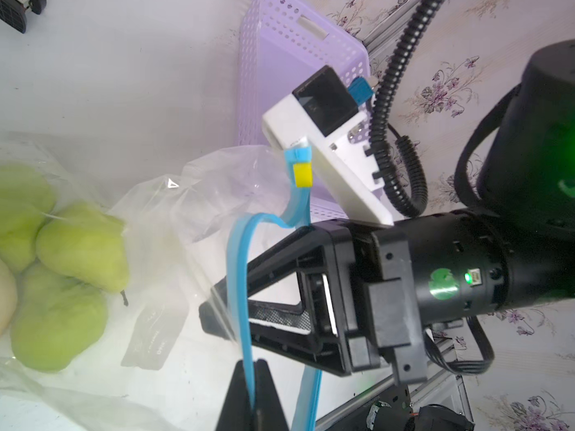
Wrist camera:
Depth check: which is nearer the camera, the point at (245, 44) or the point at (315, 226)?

the point at (315, 226)

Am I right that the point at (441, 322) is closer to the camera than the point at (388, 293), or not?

no

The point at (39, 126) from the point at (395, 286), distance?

363 millimetres

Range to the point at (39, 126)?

265 millimetres

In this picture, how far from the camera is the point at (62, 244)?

225 millimetres

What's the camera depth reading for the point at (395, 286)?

133 millimetres

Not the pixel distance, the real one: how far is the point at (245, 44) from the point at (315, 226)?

404 millimetres

